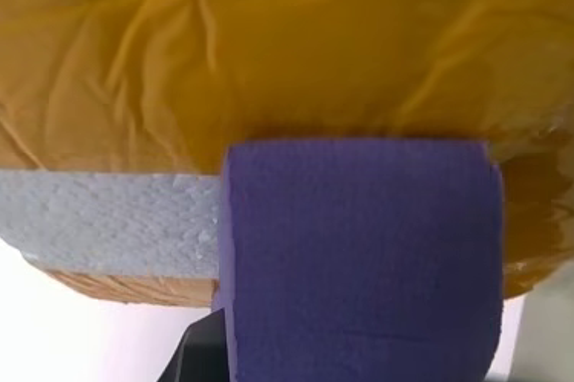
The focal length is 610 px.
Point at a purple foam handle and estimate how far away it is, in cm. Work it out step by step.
Location: (360, 350)
Edge pixels: (228, 368), (489, 368)
Size in pixels = 489 − 228 = 261 px
Actual size ≈ 2.7 cm
Depth = focal length × actual size / size in pixels = 610 × 2.7 / 261 = 6.3 cm
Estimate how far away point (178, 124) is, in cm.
6.1
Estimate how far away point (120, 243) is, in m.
0.083
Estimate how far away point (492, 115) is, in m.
0.058
